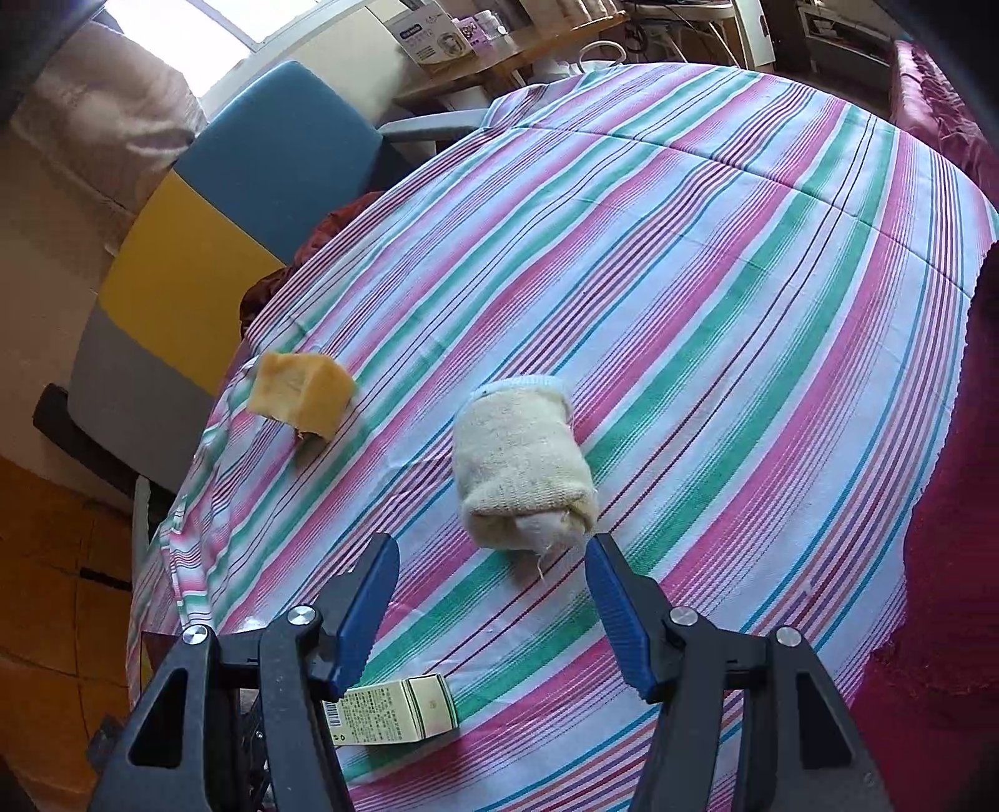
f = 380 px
depth from camera for the rolled cream sock
Tell me briefly.
It's roughly 0.136 metres from the lens.

Tell me the width of the rolled cream sock in the real world. Tell me briefly.
Around 0.052 metres across.

